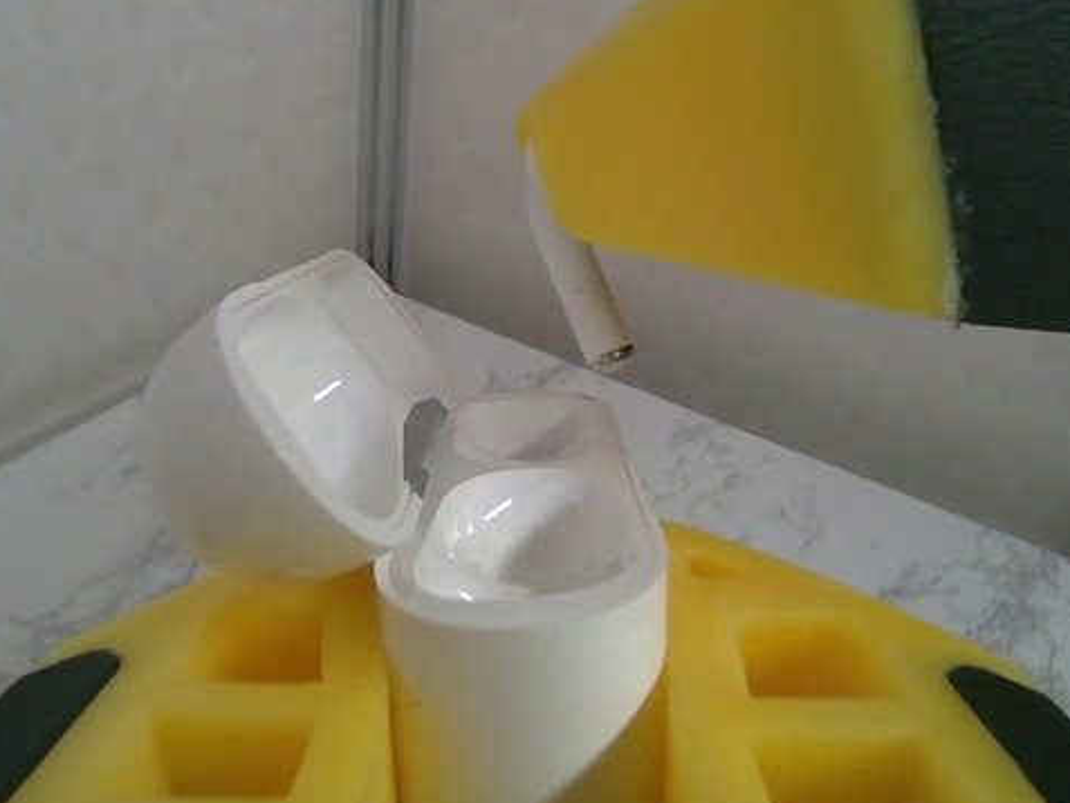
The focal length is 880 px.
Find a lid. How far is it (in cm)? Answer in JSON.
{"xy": [288, 416], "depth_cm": 6.9}
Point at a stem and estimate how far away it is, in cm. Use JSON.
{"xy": [575, 281], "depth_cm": 10.0}
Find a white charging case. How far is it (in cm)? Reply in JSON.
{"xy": [526, 624], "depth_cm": 5.5}
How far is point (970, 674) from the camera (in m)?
0.062
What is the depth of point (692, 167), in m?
0.075
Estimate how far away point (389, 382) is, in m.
0.084
